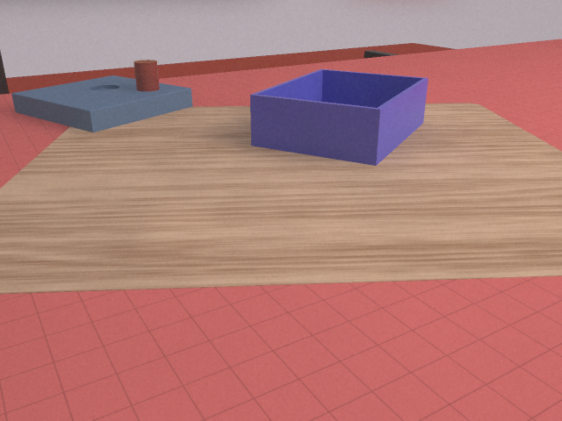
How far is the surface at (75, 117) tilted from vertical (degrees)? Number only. 0
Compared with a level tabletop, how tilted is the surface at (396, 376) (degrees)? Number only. 0
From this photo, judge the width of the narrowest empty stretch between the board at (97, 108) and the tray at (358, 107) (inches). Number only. 4.8
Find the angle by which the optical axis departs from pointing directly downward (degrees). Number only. 66
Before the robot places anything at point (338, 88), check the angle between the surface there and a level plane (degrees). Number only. 90
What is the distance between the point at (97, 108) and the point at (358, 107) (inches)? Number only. 9.0
